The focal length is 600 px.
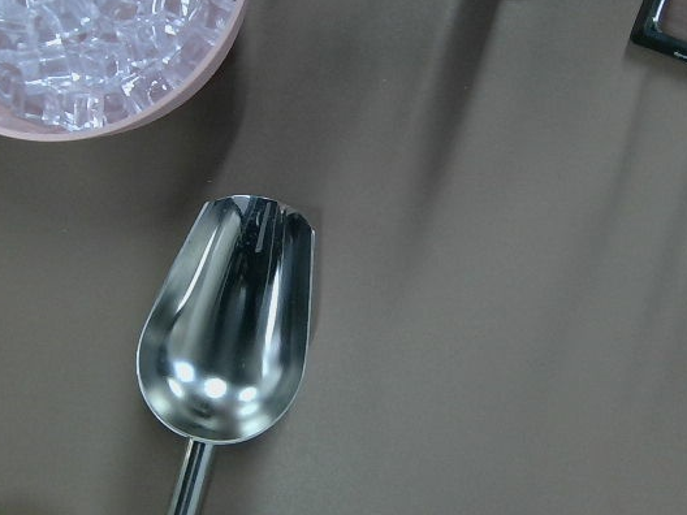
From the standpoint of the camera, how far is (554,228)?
15.22 inches

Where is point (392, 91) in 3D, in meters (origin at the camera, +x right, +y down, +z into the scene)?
(0.031, -0.106, 0.382)

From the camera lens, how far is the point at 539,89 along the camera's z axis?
1.254 ft

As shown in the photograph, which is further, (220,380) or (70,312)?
(70,312)

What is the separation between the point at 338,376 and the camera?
391 mm

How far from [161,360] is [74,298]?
0.09m

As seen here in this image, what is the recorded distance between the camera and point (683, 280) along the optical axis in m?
0.39

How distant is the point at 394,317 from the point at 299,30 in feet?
0.64

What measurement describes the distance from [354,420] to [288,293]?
0.318ft

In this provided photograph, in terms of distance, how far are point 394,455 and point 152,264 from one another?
20.0cm

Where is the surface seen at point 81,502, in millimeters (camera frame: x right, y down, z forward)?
(-173, 162, 395)

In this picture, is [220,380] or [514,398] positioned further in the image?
[514,398]

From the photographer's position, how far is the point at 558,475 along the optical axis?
394mm

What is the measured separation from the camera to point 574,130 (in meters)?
0.38

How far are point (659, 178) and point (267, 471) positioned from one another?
12.29 inches

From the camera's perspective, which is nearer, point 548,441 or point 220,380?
point 220,380

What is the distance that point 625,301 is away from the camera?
38.9 centimetres

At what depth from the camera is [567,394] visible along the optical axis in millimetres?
392

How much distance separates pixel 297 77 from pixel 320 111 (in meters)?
0.03

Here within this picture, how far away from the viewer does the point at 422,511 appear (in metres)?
0.40

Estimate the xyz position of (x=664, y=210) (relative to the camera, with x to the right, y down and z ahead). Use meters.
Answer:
(0.202, -0.030, 0.386)
